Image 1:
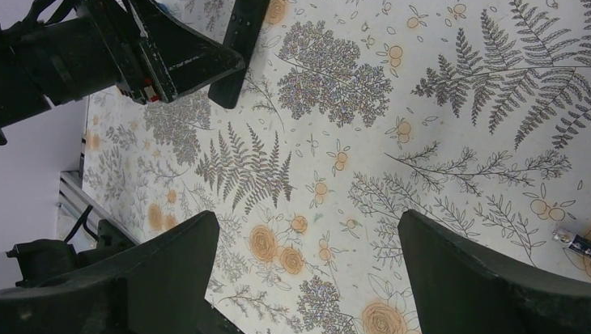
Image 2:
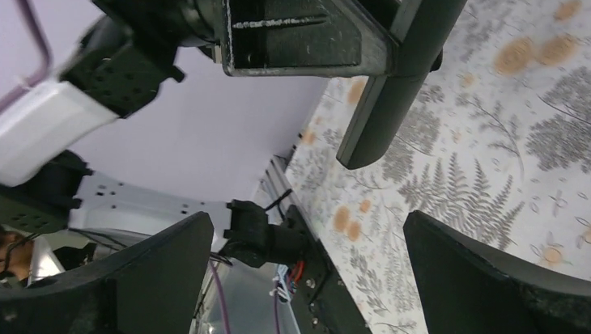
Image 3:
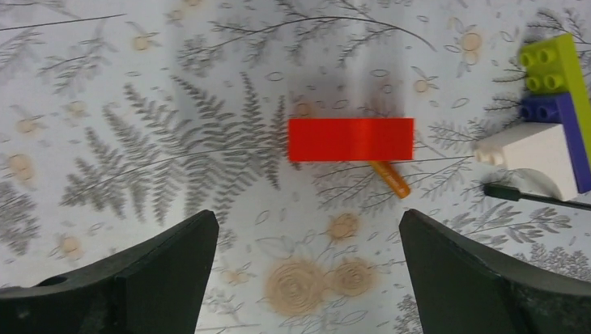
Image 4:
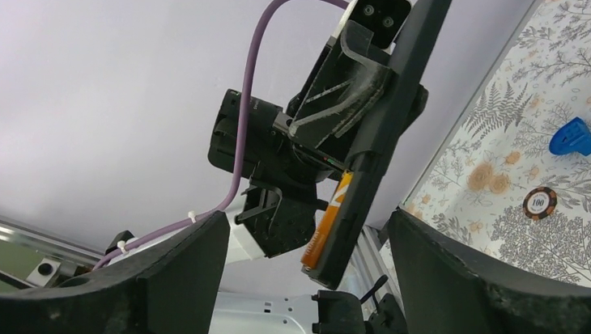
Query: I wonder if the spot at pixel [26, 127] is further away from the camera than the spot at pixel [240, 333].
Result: yes
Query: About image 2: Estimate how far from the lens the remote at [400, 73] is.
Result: Estimated at 5.7 inches.
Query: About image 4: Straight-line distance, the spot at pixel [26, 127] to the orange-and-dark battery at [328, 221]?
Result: Straight line: 28.5 inches.
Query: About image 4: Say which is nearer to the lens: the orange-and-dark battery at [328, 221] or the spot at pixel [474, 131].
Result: The orange-and-dark battery at [328, 221], by the look of it.
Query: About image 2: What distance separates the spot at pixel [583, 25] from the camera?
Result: 11.4 inches.
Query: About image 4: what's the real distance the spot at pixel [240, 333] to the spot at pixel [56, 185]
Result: Estimated: 19.9 inches.
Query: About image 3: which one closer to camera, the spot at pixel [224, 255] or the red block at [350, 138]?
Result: The closer one is the red block at [350, 138].
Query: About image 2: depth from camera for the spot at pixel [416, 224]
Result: I'd estimate 5.2 inches.
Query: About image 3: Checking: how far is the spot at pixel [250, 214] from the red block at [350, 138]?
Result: Best guess: 3.4 inches.
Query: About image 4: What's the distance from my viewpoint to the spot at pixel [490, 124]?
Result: 20.6 inches, roughly.
